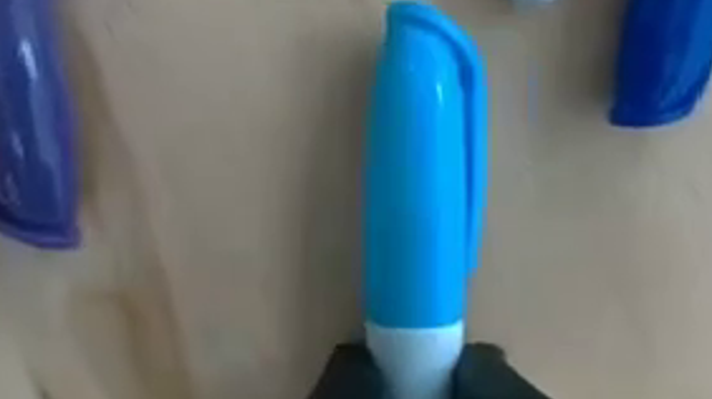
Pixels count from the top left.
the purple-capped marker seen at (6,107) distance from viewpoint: 89mm
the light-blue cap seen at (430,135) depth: 94mm
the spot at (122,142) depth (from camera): 101mm
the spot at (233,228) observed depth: 104mm
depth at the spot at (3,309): 100mm
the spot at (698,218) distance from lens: 114mm
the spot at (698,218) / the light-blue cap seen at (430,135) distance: 45mm
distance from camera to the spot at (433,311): 96mm
